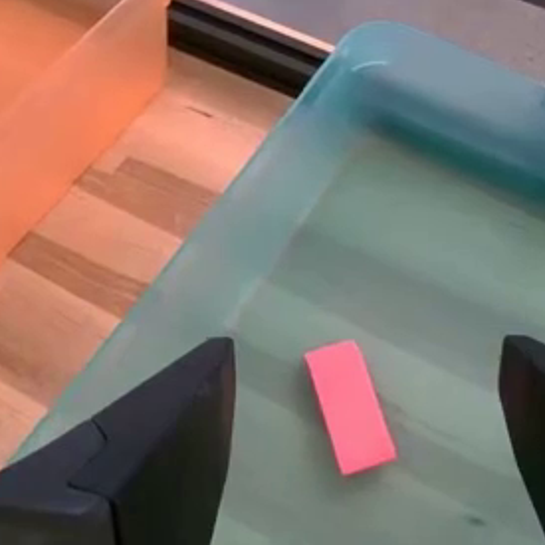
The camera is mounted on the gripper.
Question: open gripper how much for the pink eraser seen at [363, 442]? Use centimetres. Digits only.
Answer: 2.0

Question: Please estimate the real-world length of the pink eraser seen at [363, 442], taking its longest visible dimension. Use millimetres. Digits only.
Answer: 47

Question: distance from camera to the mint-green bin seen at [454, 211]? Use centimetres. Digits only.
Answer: 29.5

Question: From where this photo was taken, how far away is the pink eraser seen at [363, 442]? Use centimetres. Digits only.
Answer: 23.5

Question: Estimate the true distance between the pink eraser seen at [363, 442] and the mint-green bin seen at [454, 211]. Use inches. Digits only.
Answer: 4.6

